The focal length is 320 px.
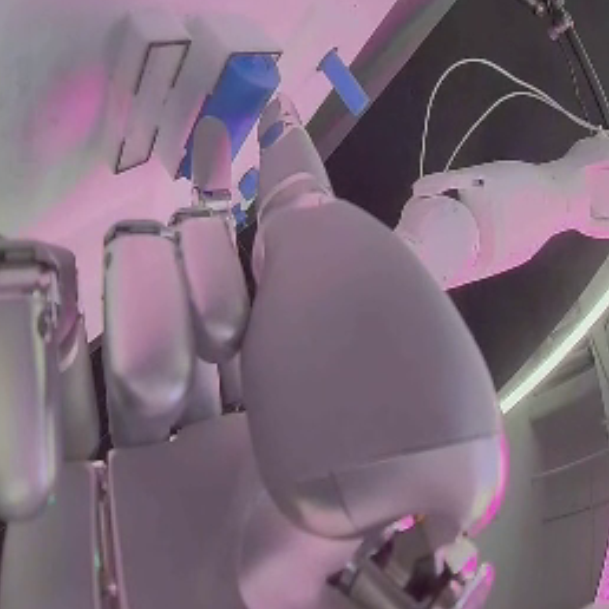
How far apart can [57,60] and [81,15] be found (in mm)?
13

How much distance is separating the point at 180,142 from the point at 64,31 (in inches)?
2.71

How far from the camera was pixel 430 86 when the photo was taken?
60.0 cm

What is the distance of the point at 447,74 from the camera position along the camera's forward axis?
1.870 feet

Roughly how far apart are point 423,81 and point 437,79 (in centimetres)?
3.2

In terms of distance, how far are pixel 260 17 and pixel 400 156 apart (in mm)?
663

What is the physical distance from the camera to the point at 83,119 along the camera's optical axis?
0.086 m

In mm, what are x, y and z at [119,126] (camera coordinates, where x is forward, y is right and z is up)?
(94, -67, 50)

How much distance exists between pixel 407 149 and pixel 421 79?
5.44 inches

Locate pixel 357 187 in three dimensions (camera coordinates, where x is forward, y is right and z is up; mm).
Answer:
(793, 140, 237)

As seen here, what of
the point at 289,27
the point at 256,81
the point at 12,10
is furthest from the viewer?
the point at 289,27

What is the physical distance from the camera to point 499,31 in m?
0.482

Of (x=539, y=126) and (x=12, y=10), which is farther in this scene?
(x=539, y=126)

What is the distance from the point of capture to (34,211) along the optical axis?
0.098 m

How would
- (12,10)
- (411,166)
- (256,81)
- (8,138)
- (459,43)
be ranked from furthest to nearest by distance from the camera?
(411,166)
(459,43)
(256,81)
(8,138)
(12,10)

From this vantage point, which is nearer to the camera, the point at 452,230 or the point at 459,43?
the point at 452,230

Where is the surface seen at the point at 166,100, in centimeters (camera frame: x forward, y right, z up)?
(9.9, -5.1, 5.9)

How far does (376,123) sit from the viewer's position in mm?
693

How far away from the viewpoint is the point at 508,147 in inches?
23.25

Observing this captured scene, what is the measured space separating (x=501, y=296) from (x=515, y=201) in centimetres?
75.2

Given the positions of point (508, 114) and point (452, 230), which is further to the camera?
point (508, 114)

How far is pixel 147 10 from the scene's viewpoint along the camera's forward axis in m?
0.072

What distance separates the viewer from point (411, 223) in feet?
1.055
